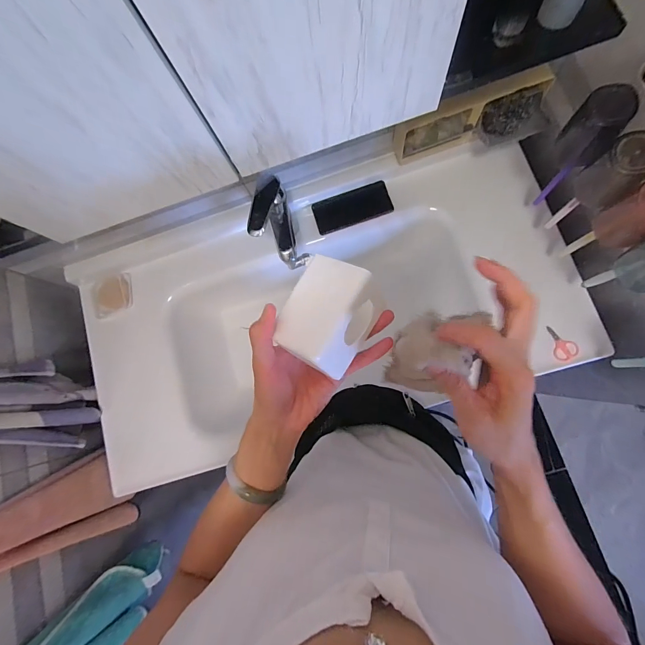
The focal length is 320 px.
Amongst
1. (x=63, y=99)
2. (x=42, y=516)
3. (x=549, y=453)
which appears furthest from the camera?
(x=549, y=453)

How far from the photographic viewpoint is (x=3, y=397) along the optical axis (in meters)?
0.540

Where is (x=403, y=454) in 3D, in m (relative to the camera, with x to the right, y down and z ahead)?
(0.109, 0.177, 0.436)

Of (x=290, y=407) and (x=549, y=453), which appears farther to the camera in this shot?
(x=549, y=453)

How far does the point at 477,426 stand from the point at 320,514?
0.517 feet

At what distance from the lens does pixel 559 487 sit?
48.29 inches

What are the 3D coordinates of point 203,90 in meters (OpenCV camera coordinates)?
(-0.103, -0.201, 0.281)

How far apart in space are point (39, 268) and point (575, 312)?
1.082 metres

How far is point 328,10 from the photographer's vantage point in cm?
24.8

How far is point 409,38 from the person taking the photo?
0.287m

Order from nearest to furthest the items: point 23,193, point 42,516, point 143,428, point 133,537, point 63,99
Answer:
point 63,99 < point 23,193 < point 42,516 < point 143,428 < point 133,537

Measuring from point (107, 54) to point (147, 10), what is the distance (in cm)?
4.2

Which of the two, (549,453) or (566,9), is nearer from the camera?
(566,9)

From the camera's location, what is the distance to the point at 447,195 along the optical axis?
707 mm

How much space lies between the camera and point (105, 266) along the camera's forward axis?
0.696 m

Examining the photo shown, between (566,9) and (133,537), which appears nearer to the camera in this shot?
(566,9)

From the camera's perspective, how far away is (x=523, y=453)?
0.838ft

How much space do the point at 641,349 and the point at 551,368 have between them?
0.161 meters

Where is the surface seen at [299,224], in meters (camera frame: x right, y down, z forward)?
(-0.050, -0.213, 0.702)

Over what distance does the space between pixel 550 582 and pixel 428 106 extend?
1.574ft

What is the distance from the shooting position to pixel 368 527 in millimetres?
275

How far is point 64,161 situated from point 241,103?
17.4 cm

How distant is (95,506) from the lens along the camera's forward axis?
25.44 inches
